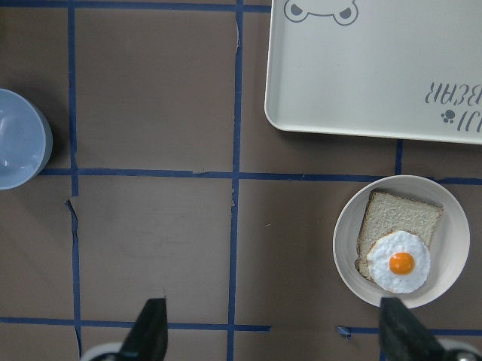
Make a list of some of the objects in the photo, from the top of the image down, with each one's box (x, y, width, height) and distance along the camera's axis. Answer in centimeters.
1. white tray: [265, 0, 217, 144]; 50.0 cm
2. light blue bowl: [0, 89, 52, 101]; 50.2 cm
3. white plate: [333, 175, 137, 133]; 51.6 cm
4. bread slice: [355, 190, 88, 91]; 50.3 cm
5. fried egg: [367, 231, 63, 62]; 49.7 cm

